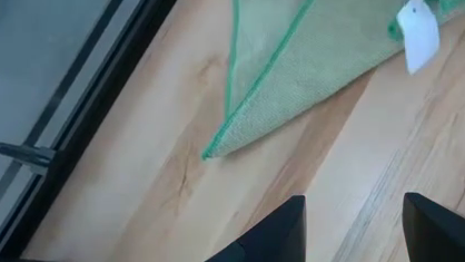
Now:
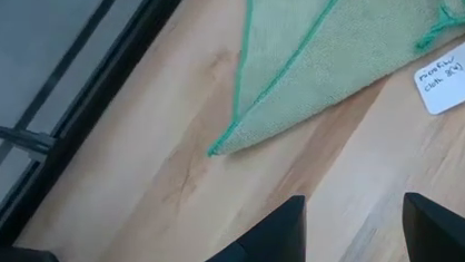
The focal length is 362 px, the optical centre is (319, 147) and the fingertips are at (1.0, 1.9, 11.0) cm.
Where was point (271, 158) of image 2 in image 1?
[265, 157]
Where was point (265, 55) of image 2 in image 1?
[252, 56]
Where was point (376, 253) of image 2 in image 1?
[371, 244]
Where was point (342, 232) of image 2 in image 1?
[336, 225]
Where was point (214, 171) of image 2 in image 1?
[209, 173]
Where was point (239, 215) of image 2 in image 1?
[237, 215]
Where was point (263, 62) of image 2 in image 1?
[250, 63]
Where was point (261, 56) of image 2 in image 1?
[249, 57]
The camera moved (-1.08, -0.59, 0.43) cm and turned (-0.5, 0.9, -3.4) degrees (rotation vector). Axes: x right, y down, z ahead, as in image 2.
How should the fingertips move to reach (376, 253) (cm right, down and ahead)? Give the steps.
In image 1: (371, 244)
Lens distortion: small
Without the rotation = (371, 244) rotated by (0.5, -0.9, 3.4) degrees = (359, 243)
Disparity in x = 359 - 376 = -17 px
Pixels from centre = 359 - 319 = 40 px
Depth = (focal length × move right - pixels from centre × move ahead) / disparity = (362 × (-1.08) - 40 × 0.43) / (-17) = (-390.96 - 17.2) / (-17) = -408.16 / (-17) = 24.0 cm
Right of the camera = (x - centre x) × depth / focal length = (376 - 319) × 24.0 / 362 = 3.8 cm
Down from the camera = (y - centre y) × depth / focal length = (253 - 147) × 24.0 / 362 = 7.0 cm
From the fingertips = (right, down, depth) - fingertips = (3.8, 7.0, 24.0) - (1.0, 1.9, 11.0) = (2.8, 5.1, 13.0) cm
If I closed now, would that point be between the fingertips? no
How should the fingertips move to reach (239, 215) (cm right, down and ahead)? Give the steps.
In image 1: (237, 215)
Lens distortion: small
Without the rotation = (237, 215) rotated by (0.5, -0.9, 3.4) degrees = (227, 207)
Disparity in x = 227 - 239 = -12 px
Pixels from centre = 227 - 319 = -92 px
Depth = (focal length × move right - pixels from centre × move ahead) / disparity = (362 × (-1.08) - (-92) × 0.43) / (-12) = (-390.96 - (-39.56)) / (-12) = -351.4 / (-12) = 29.3 cm
Right of the camera = (x - centre x) × depth / focal length = (239 - 319) × 29.3 / 362 = -6.5 cm
Down from the camera = (y - centre y) × depth / focal length = (215 - 147) × 29.3 / 362 = 5.5 cm
From the fingertips = (right, down, depth) - fingertips = (-6.5, 5.5, 29.3) - (1.0, 1.9, 11.0) = (-7.5, 3.6, 18.3) cm
If I closed now, would that point be between the fingertips? no
